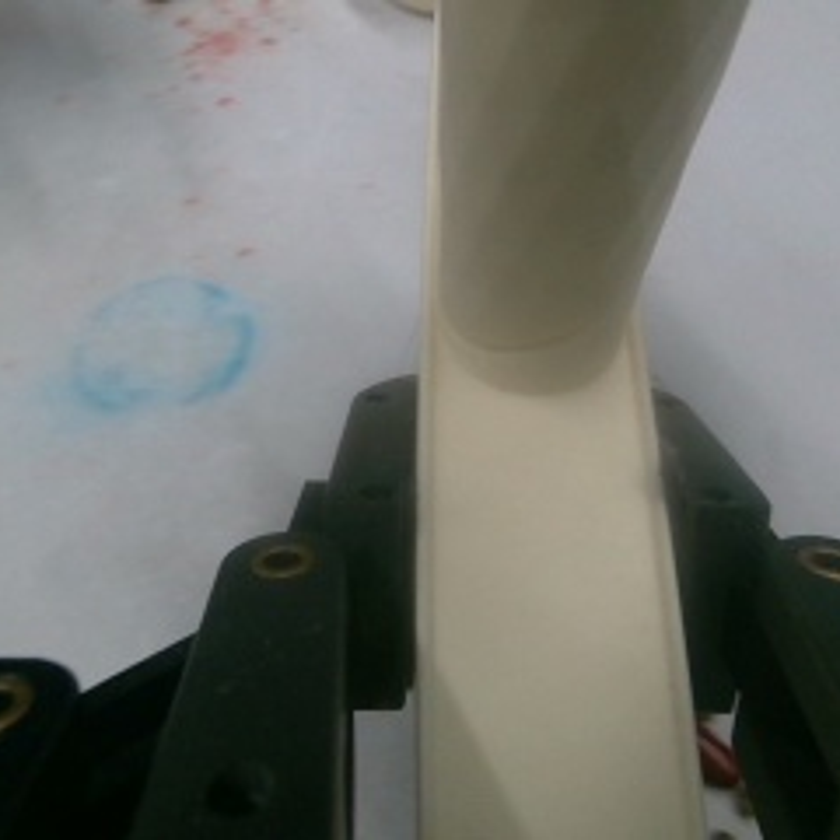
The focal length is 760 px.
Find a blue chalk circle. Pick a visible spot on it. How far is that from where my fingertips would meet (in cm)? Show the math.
Where the fingertips would meet: pixel (510, 463), depth ≈ 11.2 cm
Blue chalk circle: pixel (166, 344), depth ≈ 20.4 cm
Forward = object depth - fingertip depth = 20.4 - 11.2 = 9.2 cm
Right of the fingertips ≈ -8.5 cm
Down from the fingertips ≈ -2.7 cm
Straight-line distance = sqrt(forward^2 + right^2 + down^2) = sqrt(9.2^2 + (-8.5)^2 + (-2.7)^2) = 12.8 cm
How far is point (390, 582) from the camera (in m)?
0.079
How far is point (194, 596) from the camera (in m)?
0.169
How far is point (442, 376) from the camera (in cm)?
9.6
